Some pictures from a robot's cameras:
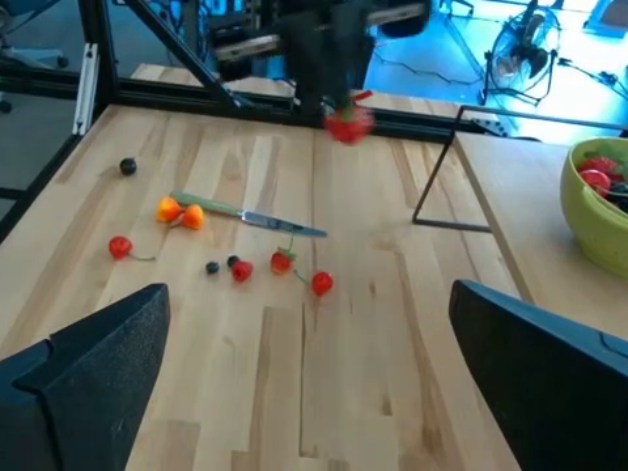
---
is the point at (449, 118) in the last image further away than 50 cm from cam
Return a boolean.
true
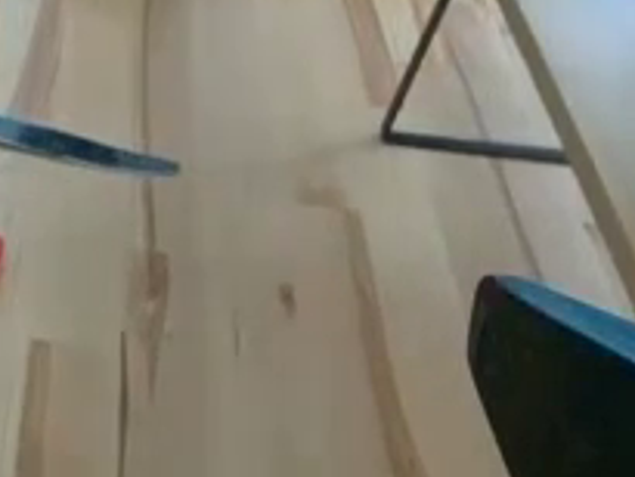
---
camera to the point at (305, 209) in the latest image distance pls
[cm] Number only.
56.9
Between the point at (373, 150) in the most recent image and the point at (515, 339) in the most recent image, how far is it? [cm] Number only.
51.0
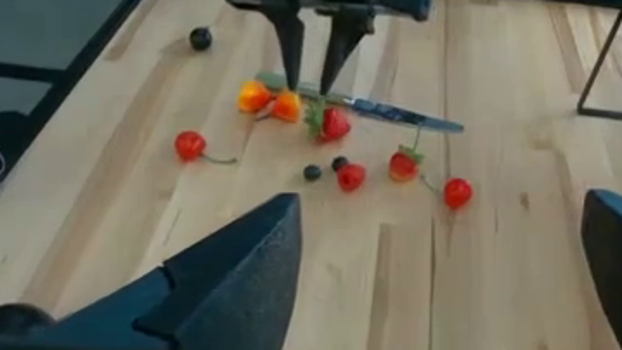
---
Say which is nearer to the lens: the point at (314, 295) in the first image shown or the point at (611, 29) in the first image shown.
point at (314, 295) in the first image shown
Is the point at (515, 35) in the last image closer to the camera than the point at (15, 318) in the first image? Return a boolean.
false
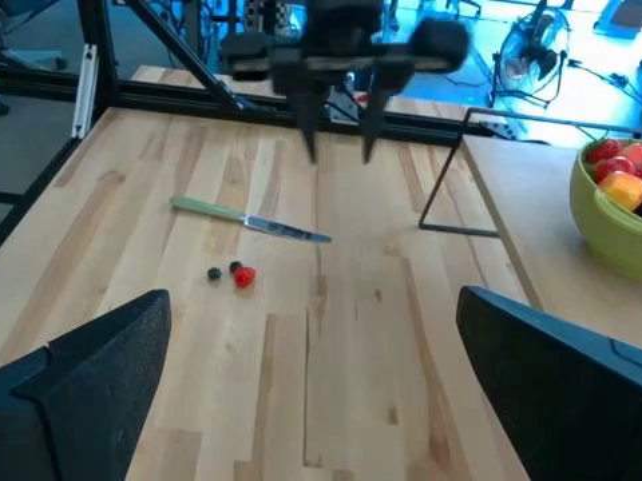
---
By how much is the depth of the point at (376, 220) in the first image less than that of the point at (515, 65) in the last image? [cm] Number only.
222.1
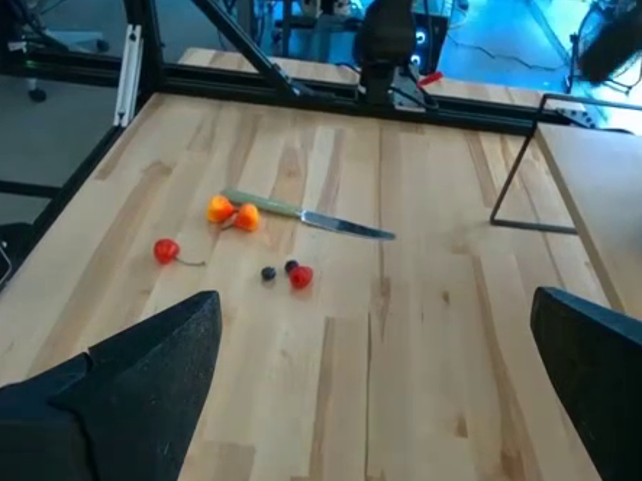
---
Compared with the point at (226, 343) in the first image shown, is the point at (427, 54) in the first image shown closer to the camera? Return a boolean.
false
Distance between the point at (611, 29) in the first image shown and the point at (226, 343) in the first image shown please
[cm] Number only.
481.9
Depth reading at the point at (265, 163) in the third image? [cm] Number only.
52.1
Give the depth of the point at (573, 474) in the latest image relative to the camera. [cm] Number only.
37.4
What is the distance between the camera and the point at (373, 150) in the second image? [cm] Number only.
62.2
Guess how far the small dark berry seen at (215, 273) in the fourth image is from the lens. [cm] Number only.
49.3
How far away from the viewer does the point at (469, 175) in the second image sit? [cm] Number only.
62.9
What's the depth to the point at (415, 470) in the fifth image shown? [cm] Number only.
37.1
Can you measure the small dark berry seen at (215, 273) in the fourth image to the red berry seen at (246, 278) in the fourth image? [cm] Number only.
3.9
